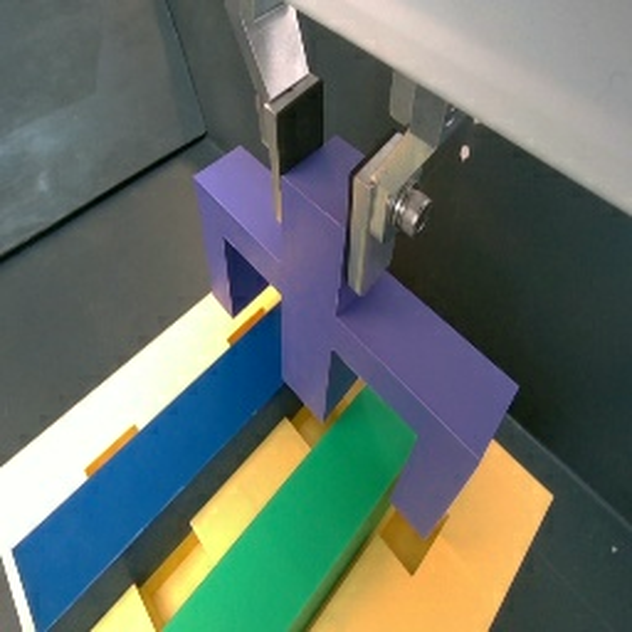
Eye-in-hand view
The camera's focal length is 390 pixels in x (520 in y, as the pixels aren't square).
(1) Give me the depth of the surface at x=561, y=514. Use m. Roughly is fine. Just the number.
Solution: 0.26
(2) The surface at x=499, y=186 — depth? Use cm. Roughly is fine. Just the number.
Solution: 26
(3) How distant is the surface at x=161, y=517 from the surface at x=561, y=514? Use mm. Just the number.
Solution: 252
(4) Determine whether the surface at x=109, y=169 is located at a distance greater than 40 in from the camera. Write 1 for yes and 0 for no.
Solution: 0
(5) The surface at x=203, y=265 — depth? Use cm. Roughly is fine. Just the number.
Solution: 38
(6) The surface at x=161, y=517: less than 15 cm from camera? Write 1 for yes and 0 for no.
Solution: 0
